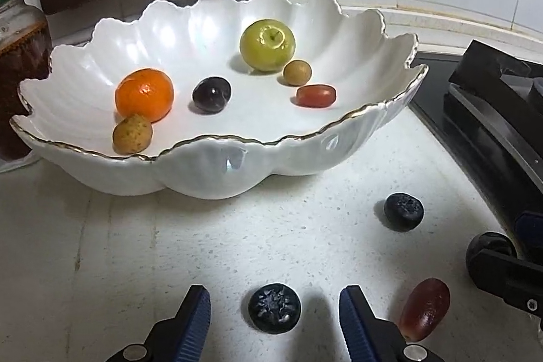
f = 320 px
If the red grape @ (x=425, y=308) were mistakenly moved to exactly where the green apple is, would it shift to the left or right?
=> left
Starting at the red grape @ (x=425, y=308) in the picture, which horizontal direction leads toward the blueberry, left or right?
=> left
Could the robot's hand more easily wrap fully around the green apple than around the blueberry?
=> no
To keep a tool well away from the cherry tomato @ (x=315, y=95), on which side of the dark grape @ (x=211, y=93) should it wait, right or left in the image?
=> left
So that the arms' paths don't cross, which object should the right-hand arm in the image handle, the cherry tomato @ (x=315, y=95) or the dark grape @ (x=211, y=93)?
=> the cherry tomato
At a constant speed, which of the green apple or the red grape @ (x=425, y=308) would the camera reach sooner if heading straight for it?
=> the red grape
